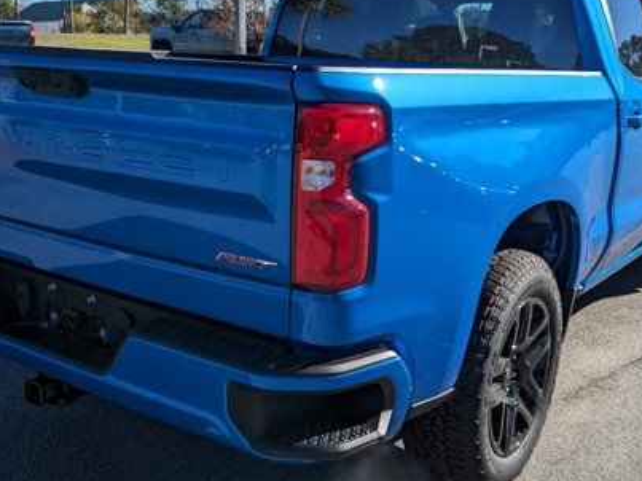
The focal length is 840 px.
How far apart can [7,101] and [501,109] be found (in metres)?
1.57

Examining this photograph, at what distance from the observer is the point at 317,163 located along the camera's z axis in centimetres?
206

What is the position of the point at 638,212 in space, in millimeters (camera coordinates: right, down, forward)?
(1509, -133, 3961)

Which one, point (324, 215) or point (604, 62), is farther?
point (604, 62)

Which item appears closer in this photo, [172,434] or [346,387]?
[346,387]

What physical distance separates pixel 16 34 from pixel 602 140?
1347 cm

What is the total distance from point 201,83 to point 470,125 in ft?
2.58

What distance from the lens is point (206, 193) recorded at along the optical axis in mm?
2246

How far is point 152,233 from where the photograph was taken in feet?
7.87

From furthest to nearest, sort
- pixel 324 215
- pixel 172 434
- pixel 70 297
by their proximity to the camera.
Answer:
1. pixel 172 434
2. pixel 70 297
3. pixel 324 215

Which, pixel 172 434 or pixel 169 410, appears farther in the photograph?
pixel 172 434

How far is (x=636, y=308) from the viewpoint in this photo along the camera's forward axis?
5.15 m

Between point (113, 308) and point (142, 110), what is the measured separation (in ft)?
2.09

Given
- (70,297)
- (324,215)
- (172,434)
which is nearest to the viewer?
(324,215)

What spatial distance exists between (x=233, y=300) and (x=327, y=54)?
86.7 inches

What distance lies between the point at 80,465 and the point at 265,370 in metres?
1.35

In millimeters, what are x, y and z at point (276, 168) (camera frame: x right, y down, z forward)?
(-112, -182, 2099)

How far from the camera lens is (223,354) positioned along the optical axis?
223 centimetres

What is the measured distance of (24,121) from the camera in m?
2.64

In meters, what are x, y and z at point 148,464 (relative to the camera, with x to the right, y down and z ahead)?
(-0.65, 0.84, 3.16)

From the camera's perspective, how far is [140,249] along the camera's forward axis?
8.03 feet

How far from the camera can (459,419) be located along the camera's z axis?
2.66 meters

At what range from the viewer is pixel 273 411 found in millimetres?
2184
